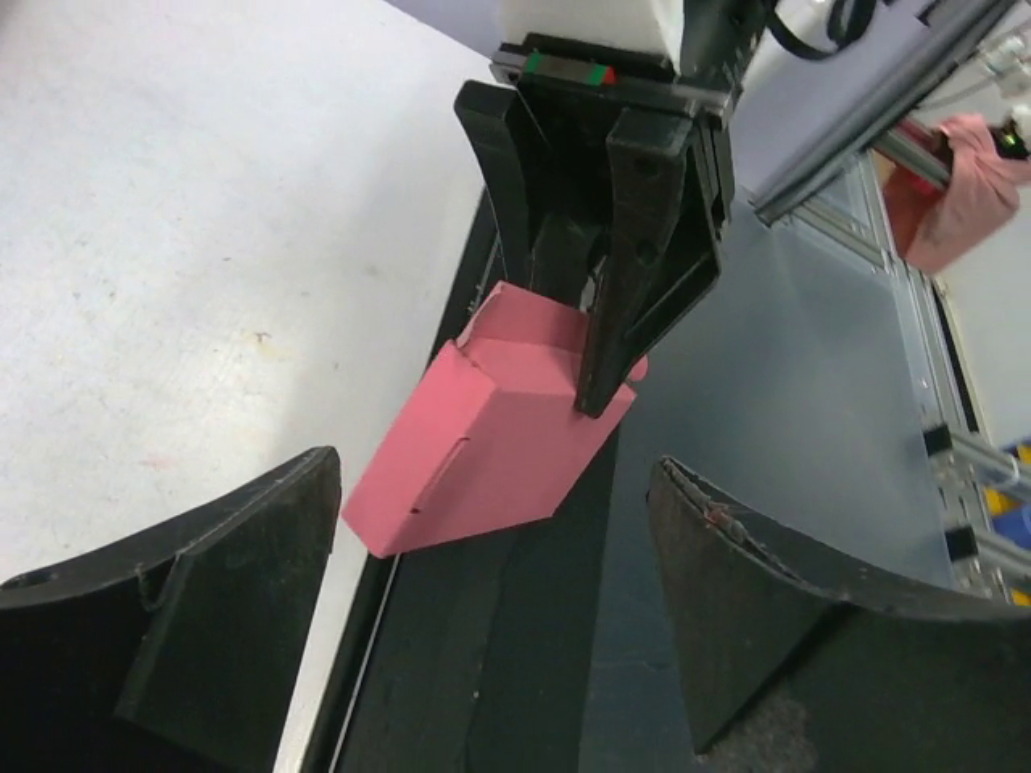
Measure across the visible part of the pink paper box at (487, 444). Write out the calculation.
Actual size ≈ 11.2 cm
Edge pixels: (411, 549), (583, 313)
Apparent size = sqrt((583 - 411)^2 + (549 - 313)^2) = 292 px
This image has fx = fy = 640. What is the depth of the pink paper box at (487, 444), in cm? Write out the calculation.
Distance = focal length * actual size / apparent size = 640 * 11.2 / 292 = 24.5 cm
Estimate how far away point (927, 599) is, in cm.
6.8
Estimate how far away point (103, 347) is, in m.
0.35
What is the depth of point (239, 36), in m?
0.51
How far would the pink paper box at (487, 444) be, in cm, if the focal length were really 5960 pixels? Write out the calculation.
Distance = focal length * actual size / apparent size = 5960 * 11.2 / 292 = 228.6 cm
